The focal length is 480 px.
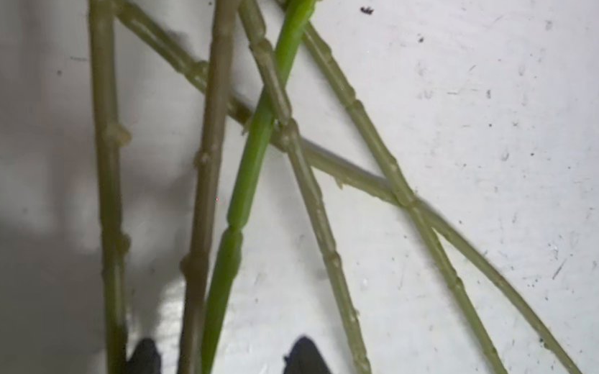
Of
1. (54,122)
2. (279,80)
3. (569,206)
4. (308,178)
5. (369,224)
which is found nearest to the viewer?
(54,122)

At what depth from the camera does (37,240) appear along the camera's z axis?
0.295ft

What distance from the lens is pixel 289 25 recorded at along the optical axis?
0.346 ft

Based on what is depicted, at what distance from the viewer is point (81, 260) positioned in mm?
96

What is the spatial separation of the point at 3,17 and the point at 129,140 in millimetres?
32

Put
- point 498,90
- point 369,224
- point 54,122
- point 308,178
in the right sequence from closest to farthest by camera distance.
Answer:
point 54,122 < point 308,178 < point 369,224 < point 498,90

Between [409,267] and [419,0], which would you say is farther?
[409,267]

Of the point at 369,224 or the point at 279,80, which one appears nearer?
the point at 279,80

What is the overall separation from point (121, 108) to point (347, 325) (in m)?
0.09

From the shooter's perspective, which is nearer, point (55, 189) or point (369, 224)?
point (55, 189)

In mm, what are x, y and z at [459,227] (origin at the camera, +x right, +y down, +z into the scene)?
(51, 10, 177)

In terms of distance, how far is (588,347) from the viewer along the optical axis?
262 millimetres

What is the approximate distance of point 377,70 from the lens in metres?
0.14

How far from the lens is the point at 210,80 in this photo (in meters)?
0.09

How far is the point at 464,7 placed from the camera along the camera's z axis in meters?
0.15

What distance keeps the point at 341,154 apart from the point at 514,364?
131mm

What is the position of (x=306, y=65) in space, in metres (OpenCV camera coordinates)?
(0.001, -0.029, 0.120)

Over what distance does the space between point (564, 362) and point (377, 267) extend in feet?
0.44

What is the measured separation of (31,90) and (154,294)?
5.0 centimetres

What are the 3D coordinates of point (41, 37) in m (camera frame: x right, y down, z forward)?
(-0.047, -0.025, 0.080)

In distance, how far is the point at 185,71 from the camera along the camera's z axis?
100mm

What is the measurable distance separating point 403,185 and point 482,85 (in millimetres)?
47

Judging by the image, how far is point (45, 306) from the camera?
0.310 feet
